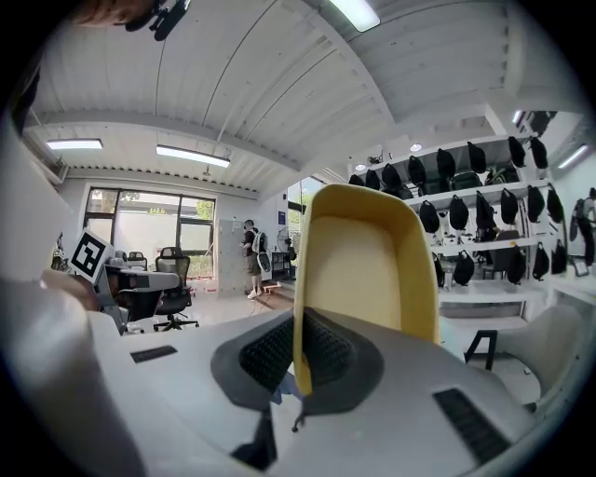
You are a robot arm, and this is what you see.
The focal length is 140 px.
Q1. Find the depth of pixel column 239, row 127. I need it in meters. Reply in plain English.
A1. It's about 1.64 m away.

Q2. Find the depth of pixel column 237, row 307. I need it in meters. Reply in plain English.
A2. It's about 2.31 m away.

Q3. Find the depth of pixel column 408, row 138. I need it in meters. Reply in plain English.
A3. It's about 3.57 m away.

